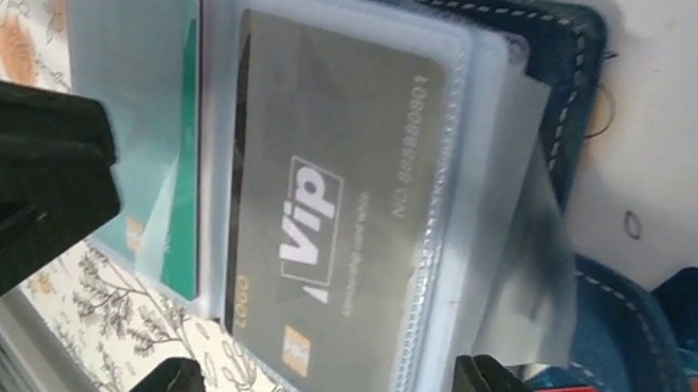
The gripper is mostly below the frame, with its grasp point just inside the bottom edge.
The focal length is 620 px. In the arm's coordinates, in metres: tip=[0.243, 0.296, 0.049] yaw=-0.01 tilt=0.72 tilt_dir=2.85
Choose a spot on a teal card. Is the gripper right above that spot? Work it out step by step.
Teal card: at (131, 12)
Where the gripper would land: (437, 318)
Error right in the image ≈ -0.087 m
Error up in the image ≈ 0.056 m
Image right, in the arm's axes = (cos(yaw), sin(yaw)) = (cos(-0.01), sin(-0.01)) = (1.000, -0.010)
Image up, in the arm's axes = (-sin(yaw), cos(yaw)) = (0.010, 1.000)
Move = error right · image right + error up · image up = -0.087 · (1.000, -0.010) + 0.056 · (0.010, 1.000) = (-0.086, 0.057) m
Goal = tip + move = (0.243, 0.296) + (-0.086, 0.057) = (0.157, 0.353) m
Length of the move = √((-0.086)² + 0.057²) = 0.103 m
Lined up (within 0.02 m)? 0.103 ≥ 0.02, so no
